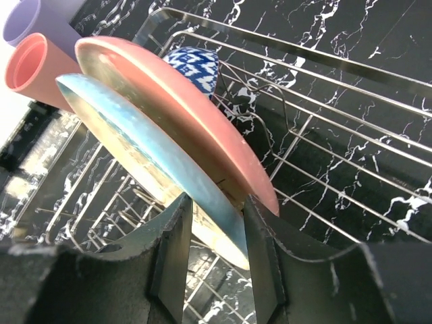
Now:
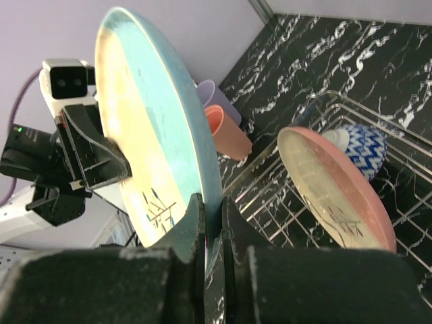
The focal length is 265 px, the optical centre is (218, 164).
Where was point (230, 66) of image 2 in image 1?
out of view
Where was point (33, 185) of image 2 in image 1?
out of view
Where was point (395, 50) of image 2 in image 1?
out of view
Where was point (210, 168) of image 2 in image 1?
moved
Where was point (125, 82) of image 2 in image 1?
out of view
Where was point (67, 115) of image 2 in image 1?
out of view
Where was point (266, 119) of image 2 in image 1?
hidden
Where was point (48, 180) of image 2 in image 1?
out of view
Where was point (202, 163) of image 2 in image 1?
moved
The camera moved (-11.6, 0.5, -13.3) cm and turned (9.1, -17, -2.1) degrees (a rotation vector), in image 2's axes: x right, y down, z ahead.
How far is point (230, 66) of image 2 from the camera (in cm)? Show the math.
In image 1: out of view, so can't triangulate
Estimated depth ≈ 83.8 cm
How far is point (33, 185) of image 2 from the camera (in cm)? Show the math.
In image 1: out of view, so can't triangulate
Estimated depth ≈ 41.1 cm
